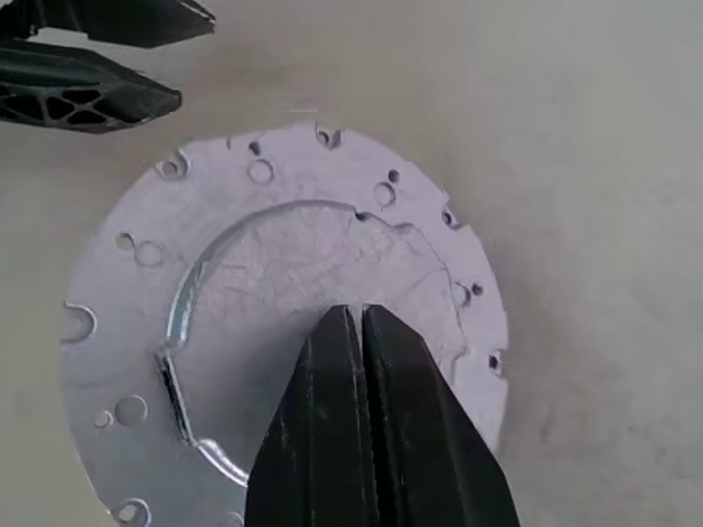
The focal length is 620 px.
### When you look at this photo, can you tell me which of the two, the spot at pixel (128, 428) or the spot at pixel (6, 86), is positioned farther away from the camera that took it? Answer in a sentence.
The spot at pixel (6, 86) is further away.

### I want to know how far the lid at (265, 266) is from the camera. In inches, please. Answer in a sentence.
The camera is 4.2 inches from the lid at (265, 266).

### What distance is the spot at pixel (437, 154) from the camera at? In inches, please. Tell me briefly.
Maybe 9.0 inches.

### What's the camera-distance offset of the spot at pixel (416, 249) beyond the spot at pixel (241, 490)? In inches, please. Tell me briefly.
0.8 inches farther.

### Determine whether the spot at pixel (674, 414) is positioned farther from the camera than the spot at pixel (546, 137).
no

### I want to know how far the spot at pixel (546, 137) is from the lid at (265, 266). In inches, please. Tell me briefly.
Somewhere around 5.9 inches.

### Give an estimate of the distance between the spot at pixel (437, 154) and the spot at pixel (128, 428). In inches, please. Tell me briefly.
About 6.4 inches.

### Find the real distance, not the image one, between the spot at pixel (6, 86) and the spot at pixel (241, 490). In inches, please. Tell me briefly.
About 5.2 inches apart.

